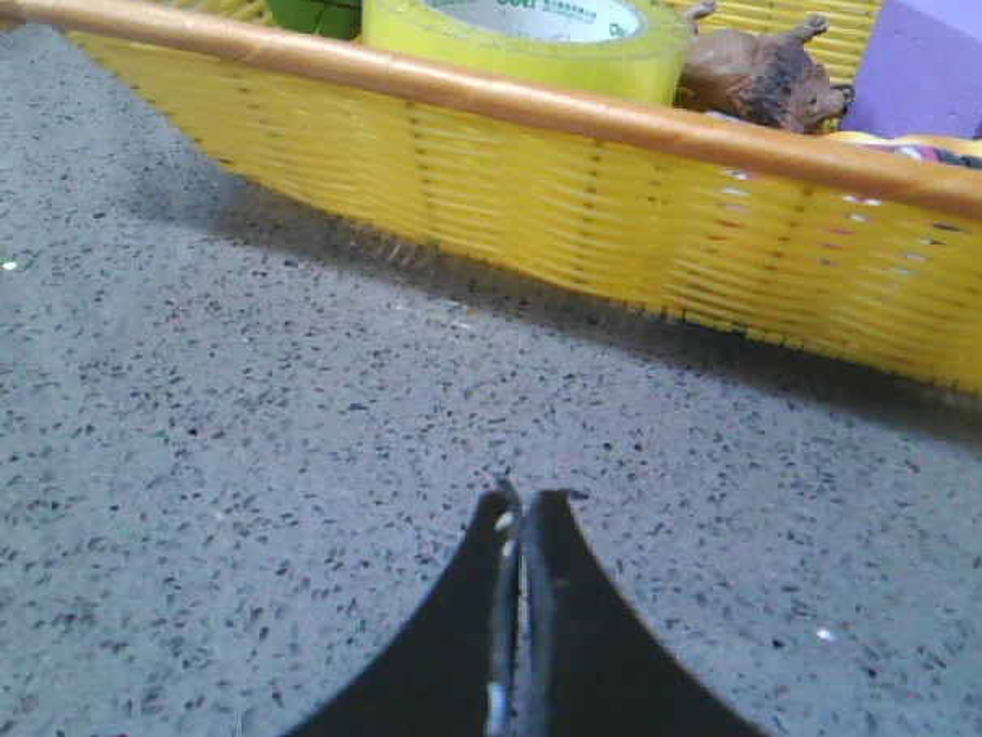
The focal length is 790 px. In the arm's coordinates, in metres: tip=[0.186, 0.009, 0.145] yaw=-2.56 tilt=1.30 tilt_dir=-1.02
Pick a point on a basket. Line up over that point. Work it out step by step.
Basket: at (892, 263)
Going straight down, the gripper lands at: (507, 699)
Error right in the picture ~ 0.080 m
Error up in the picture ~ 0.071 m
Picture right, in the arm's axes = (cos(yaw), sin(yaw)) = (cos(-2.56), sin(-2.56)) = (-0.836, -0.549)
Picture up, in the arm's axes = (-sin(yaw), cos(yaw)) = (0.549, -0.836)
Move = error right * picture right + error up * picture up = 0.080 * (-0.836, -0.549) + 0.071 * (0.549, -0.836) = (-0.028, -0.103) m
New position = tip + move = (0.186, 0.009) + (-0.028, -0.103) = (0.158, -0.094) m
Distance to move = sqrt((-0.028)**2 + (-0.103)**2) = 0.107 m
Lined up to begin with (within 0.02 m)? 0.107 >= 0.02, so no
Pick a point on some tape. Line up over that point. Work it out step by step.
Tape: at (553, 25)
Going straight down, the gripper lands at: (507, 699)
Error right in the picture ~ 0.014 m
Error up in the picture ~ 0.240 m
Picture right, in the arm's axes = (cos(yaw), sin(yaw)) = (cos(-2.56), sin(-2.56)) = (-0.836, -0.549)
Picture up, in the arm's axes = (-sin(yaw), cos(yaw)) = (0.549, -0.836)
Move = error right * picture right + error up * picture up = 0.014 * (-0.836, -0.549) + 0.240 * (0.549, -0.836) = (0.120, -0.208) m
New position = tip + move = (0.186, 0.009) + (0.120, -0.208) = (0.306, -0.199) m
Distance to move = sqrt(0.120**2 + (-0.208)**2) = 0.240 m
Lined up to begin with (within 0.02 m)? 0.240 >= 0.02, so no
